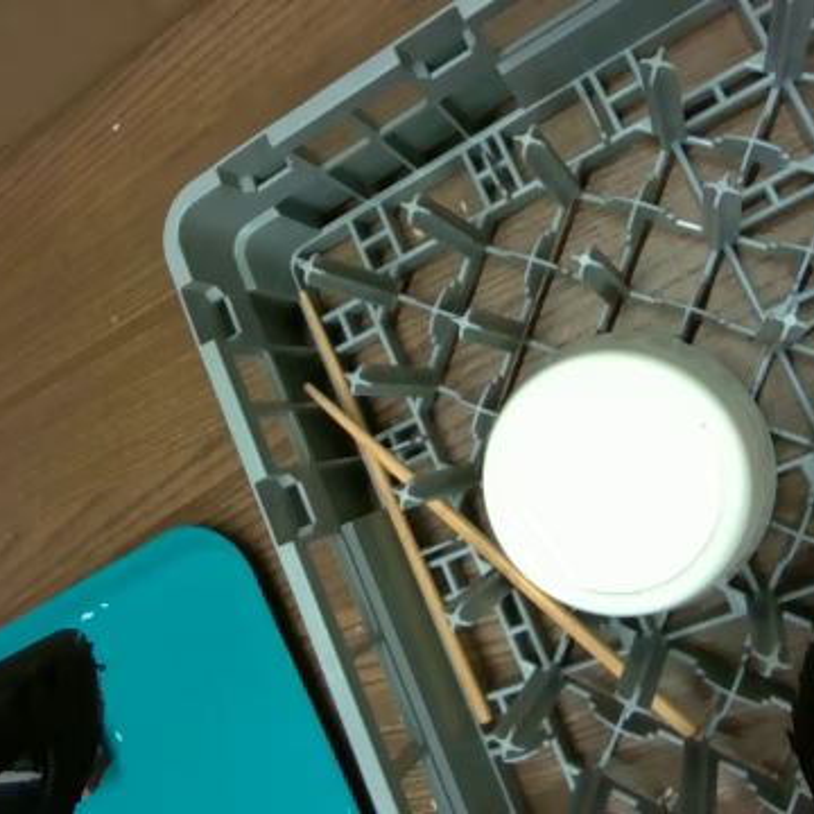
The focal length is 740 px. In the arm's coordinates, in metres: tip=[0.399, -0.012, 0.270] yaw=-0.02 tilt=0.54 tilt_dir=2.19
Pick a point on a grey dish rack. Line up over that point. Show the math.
Grey dish rack: pixel (595, 166)
Spot straight below the gripper: (616, 501)
Gap right in the image ≈ -0.022 m
Gap up in the image ≈ 0.152 m
Image right, in the arm's axes = (cos(yaw), sin(yaw)) = (cos(-0.02), sin(-0.02)) = (1.000, -0.020)
Image up, in the arm's axes = (-sin(yaw), cos(yaw)) = (0.020, 1.000)
Move = gap right * image right + gap up * image up = -0.022 * (1.000, -0.020) + 0.152 * (0.020, 1.000) = (-0.019, 0.152) m
Target = tip + move = (0.399, -0.012) + (-0.019, 0.152) = (0.380, 0.140) m
Length of the move = sqrt((-0.019)^2 + 0.152^2) = 0.153 m
Lined up already (within 0.02 m)? 0.153 >= 0.02, so no
